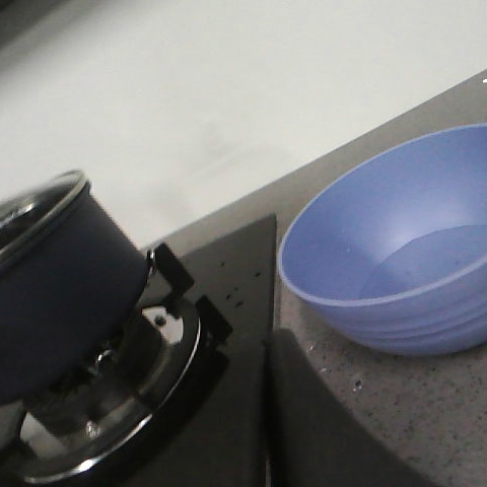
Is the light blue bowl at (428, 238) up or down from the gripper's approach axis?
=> down
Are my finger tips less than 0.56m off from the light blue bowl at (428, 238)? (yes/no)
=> yes
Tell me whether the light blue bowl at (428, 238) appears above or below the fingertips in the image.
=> above
